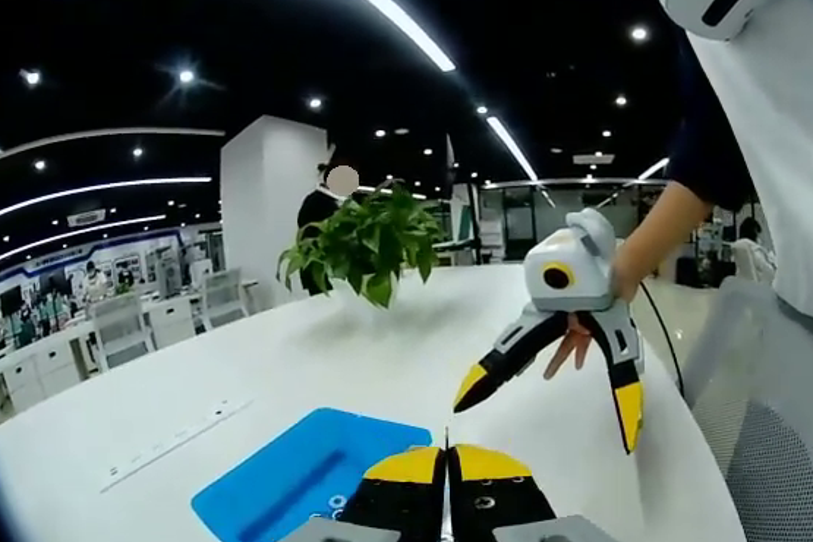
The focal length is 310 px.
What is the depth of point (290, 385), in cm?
43.0
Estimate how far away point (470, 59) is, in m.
2.53
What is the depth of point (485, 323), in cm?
68.7
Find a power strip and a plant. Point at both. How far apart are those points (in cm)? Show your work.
Power strip: at (224, 409), depth ≈ 34.6 cm
Plant: at (387, 233), depth ≈ 62.7 cm
Gap in the image plane ≈ 36.1 cm
Depth gap = 62.7 - 34.6 = 28.1 cm
Distance = √(gap in the image plane² + depth gap²) = √(36.1² + 28.1²) = 45.7 cm
